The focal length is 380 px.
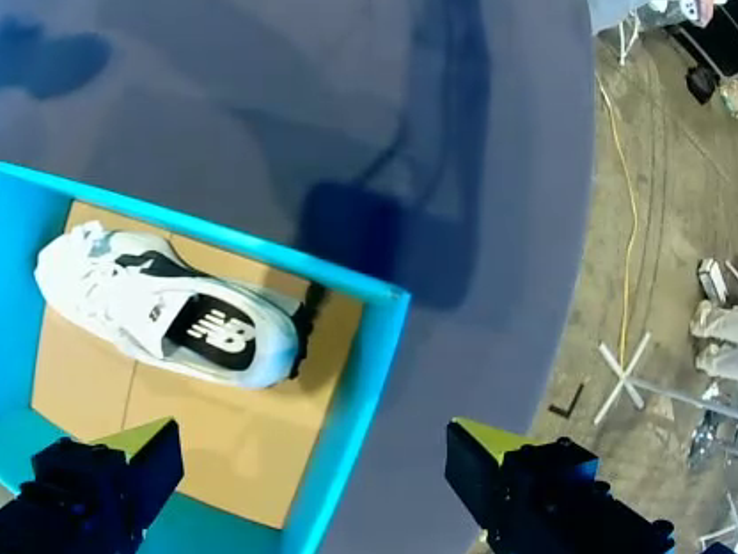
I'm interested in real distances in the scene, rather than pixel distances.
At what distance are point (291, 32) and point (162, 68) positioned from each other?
16.4cm

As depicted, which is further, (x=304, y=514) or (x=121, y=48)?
(x=121, y=48)

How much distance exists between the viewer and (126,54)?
34.5 centimetres

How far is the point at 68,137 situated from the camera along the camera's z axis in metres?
0.332

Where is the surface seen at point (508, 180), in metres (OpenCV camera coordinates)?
(0.163, -0.110, 0.403)

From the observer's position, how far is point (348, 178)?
37.7 centimetres

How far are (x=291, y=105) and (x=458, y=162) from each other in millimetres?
192

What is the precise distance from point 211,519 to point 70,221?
379 millimetres

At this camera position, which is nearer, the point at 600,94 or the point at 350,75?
the point at 350,75

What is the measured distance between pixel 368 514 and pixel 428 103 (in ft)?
1.548

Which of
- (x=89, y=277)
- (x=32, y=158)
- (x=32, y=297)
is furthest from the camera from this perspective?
(x=32, y=158)

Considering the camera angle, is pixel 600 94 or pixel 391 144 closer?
pixel 391 144

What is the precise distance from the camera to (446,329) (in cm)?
38.6

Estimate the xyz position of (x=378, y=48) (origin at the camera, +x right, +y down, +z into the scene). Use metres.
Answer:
(0.020, -0.270, 0.388)

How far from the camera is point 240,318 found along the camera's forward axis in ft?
1.019

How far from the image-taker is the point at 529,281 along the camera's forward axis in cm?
40.2

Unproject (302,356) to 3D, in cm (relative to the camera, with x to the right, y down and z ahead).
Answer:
(-6.1, 7.3, 33.8)

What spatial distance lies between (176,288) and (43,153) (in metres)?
0.327

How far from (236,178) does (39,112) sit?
33.0 centimetres

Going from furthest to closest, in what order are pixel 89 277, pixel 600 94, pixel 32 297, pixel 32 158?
pixel 600 94 → pixel 32 158 → pixel 32 297 → pixel 89 277

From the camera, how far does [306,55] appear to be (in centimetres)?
37.6

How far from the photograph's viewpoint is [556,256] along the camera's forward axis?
1.342ft

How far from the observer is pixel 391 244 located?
1.250 ft
